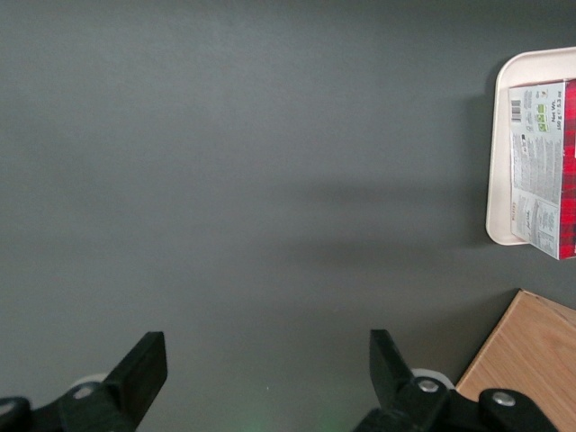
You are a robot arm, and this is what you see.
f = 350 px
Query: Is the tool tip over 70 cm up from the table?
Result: no
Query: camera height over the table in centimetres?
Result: 49.8 cm
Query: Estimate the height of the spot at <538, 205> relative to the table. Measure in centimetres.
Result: 6.0 cm
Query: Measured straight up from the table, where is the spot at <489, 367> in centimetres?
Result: 4.5 cm
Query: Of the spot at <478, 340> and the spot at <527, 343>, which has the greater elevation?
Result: the spot at <527, 343>
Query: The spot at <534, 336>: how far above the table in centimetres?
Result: 7.4 cm
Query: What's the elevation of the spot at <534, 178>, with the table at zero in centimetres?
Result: 4.6 cm
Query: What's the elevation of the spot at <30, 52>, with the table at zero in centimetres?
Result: 0.0 cm
